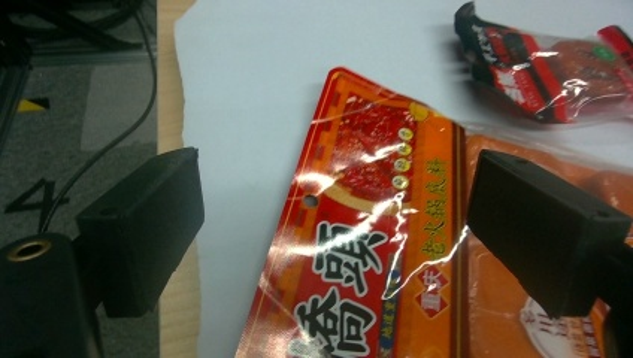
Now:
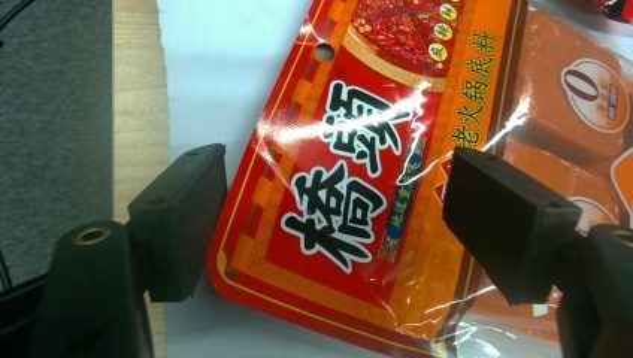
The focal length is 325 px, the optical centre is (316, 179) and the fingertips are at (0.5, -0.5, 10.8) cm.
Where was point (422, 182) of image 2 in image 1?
[403, 294]
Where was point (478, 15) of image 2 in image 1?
[428, 147]
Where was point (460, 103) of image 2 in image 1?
[425, 220]
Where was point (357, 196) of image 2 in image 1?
[349, 315]
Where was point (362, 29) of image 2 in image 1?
[337, 177]
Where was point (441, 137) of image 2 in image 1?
[413, 253]
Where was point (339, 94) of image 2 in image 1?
[325, 232]
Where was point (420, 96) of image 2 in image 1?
[391, 220]
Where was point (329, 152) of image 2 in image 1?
[321, 282]
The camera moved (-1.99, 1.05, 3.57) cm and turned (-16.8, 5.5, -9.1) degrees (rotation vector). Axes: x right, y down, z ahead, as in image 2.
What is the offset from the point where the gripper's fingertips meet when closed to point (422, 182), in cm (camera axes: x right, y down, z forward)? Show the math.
Same point in image 1: (403, 294)
Lens distortion: small
Without the rotation = (403, 294) rotated by (16.8, -5.5, 9.1) degrees = (356, 202)
Parallax in x = 356 − 422 = -66 px
Pixels from centre = 356 − 316 = 40 px
Depth = (focal length × move right − pixels from centre × move ahead) ÷ parallax = (325 × (-1.99) − 40 × 3.57) ÷ (-66) = (-646.75 − 142.8) ÷ (-66) = -789.55 ÷ (-66) = 12.0 cm
Right of the camera = (x − centre x) × depth ÷ focal length = (422 − 316) × 12.0 ÷ 325 = 3.9 cm
Down from the camera = (y − centre y) × depth ÷ focal length = (182 − 179) × 12.0 ÷ 325 = 0.1 cm
From the fingertips = (right, down, depth) − fingertips = (3.9, 0.1, 12.0) − (0.5, -0.5, 10.8) = (3.4, 0.6, 1.2) cm
Between the fingers? maybe
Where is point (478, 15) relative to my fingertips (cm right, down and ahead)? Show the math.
Same point in image 1: (428, 147)
Lens distortion: small
Without the rotation = (428, 147) rotated by (16.8, -5.5, 9.1) degrees = (412, 65)
Parallax in x = 412 − 478 = -66 px
Pixels from centre = 412 − 316 = 96 px
Depth = (focal length × move right − pixels from centre × move ahead) ÷ parallax = (325 × (-1.99) − 96 × 3.57) ÷ (-66) = (-646.75 − 342.72) ÷ (-66) = -989.47 ÷ (-66) = 15.0 cm
Right of the camera ≈ 7.6 cm
Down from the camera ≈ -7.7 cm
From the fingertips = (right, down, depth) − fingertips = (7.6, -7.7, 15.0) − (0.5, -0.5, 10.8) = (7.1, -7.2, 4.2) cm
Between the fingers? no
